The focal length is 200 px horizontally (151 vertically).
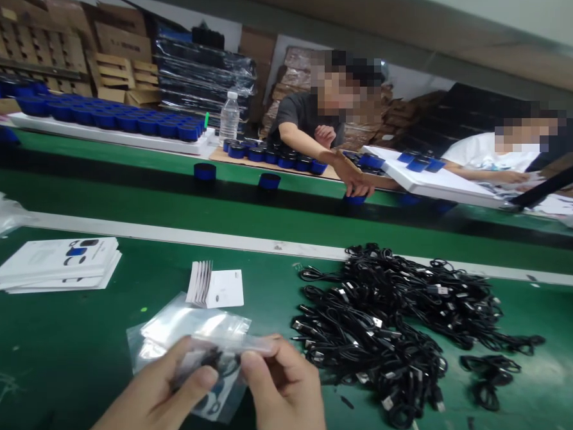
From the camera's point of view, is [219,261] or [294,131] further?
[294,131]

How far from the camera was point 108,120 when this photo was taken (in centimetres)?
56.3

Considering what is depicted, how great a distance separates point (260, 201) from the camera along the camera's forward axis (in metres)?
0.626

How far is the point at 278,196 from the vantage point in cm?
63.6

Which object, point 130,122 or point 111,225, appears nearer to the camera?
point 111,225

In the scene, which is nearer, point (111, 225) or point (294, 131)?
point (111, 225)

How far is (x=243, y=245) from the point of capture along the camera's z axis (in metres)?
0.385

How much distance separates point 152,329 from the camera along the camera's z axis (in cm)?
23.7

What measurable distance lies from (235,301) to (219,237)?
159mm

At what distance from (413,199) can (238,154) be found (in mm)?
664

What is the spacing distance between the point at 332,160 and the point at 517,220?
42.13 inches

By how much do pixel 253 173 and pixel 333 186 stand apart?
29.3cm

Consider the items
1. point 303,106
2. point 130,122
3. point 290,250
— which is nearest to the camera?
point 290,250

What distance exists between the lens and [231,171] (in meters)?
0.705

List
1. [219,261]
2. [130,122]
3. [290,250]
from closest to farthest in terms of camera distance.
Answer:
1. [219,261]
2. [290,250]
3. [130,122]

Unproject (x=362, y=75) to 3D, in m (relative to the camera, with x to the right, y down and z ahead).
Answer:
(0.247, -0.609, 0.693)

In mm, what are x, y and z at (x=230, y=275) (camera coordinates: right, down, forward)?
(-94, 133, 323)

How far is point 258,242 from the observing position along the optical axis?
1.319ft

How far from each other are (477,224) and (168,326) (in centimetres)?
114.5

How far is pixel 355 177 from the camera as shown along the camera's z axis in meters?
0.542

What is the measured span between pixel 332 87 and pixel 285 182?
484mm

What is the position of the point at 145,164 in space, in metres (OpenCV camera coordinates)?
(-0.401, -0.192, 0.542)

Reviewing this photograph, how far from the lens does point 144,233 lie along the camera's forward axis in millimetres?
349
